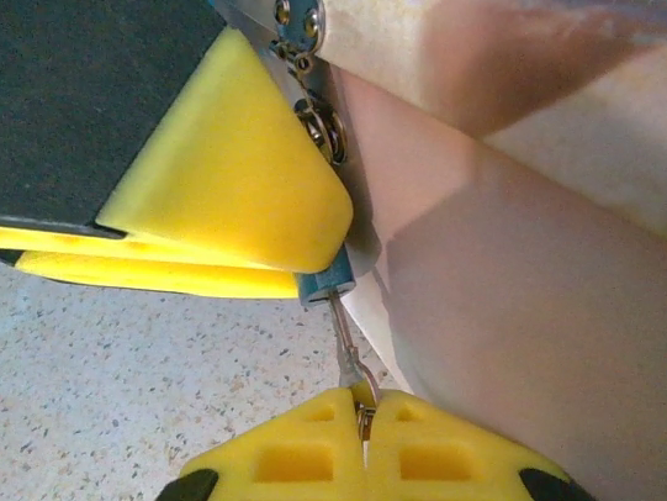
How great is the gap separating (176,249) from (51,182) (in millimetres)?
19

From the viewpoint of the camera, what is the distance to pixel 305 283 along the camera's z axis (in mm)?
93

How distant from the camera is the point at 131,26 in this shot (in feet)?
0.23

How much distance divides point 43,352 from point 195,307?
93 millimetres

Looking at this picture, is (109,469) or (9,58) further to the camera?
(109,469)

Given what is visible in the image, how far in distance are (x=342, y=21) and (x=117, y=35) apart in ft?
0.11

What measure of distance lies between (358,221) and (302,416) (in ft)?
0.13

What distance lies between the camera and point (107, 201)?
0.221ft

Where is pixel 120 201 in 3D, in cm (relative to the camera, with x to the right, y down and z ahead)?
(-2.9, -0.7, 6.7)

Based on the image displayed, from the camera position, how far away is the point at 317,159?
0.08 metres

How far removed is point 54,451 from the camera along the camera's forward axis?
0.730 ft

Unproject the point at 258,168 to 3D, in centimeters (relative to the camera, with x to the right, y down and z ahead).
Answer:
(-1.2, -1.3, 7.7)

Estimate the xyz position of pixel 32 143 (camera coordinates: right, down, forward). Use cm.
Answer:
(-4.0, -1.4, 6.6)

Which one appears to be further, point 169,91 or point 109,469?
point 109,469

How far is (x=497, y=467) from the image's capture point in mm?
63

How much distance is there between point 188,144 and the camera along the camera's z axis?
70 millimetres

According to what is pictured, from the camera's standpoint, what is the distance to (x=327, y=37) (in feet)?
0.25

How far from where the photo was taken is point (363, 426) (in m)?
0.08

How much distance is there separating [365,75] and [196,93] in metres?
0.03

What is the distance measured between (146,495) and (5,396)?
11.6cm
